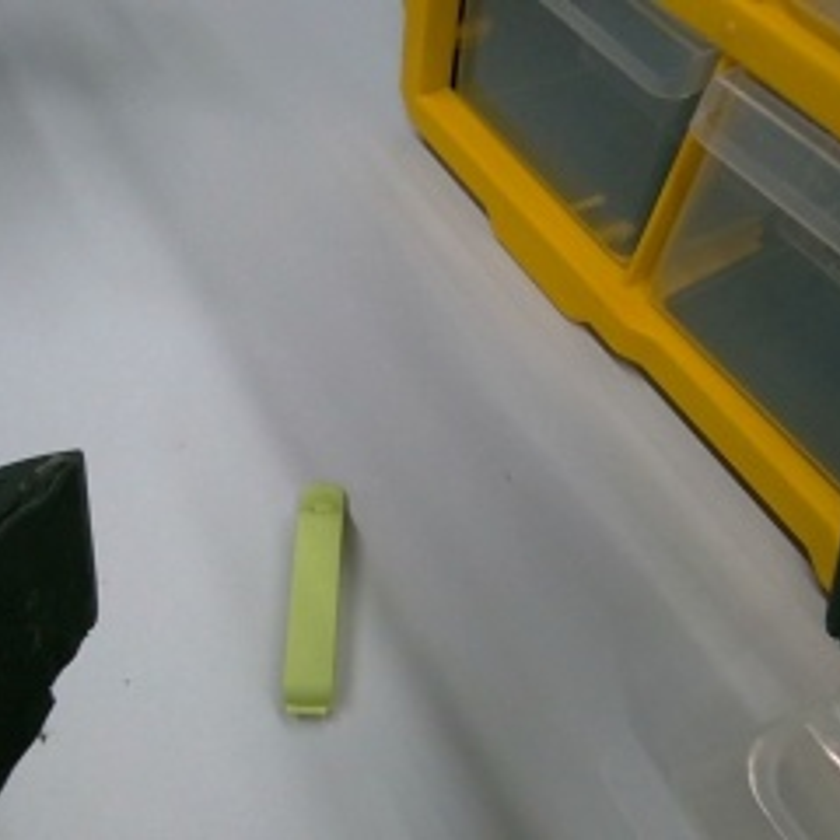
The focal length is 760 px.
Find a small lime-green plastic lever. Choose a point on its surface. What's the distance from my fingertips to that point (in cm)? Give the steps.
Where the fingertips would meet: at (443, 464), depth ≈ 11.2 cm
Small lime-green plastic lever: at (309, 666), depth ≈ 19.7 cm
Forward = object depth - fingertip depth = 19.7 - 11.2 = 8.5 cm
Right of the fingertips ≈ -2.8 cm
Down from the fingertips ≈ 5.8 cm
Total distance = √(forward² + right² + down²) = √(8.5² + (-2.8)² + 5.8²) = 10.7 cm
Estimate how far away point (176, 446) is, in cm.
24.3
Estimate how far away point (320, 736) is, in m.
0.198
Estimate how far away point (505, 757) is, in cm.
19.6
